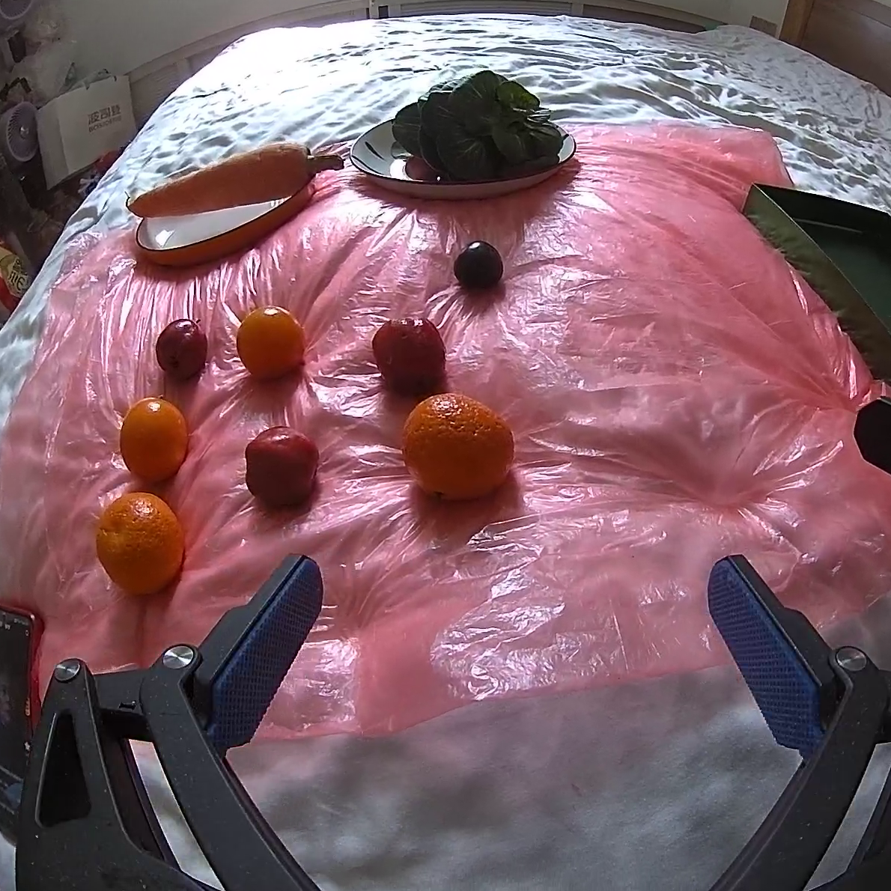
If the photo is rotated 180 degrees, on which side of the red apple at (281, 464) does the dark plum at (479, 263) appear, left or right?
left
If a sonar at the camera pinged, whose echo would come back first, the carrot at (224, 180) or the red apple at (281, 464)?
the red apple
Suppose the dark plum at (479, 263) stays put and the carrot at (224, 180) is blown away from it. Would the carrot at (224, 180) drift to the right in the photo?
no
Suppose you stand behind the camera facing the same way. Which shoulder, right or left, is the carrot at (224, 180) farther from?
right
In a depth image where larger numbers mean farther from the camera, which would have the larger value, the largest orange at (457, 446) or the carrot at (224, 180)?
the carrot
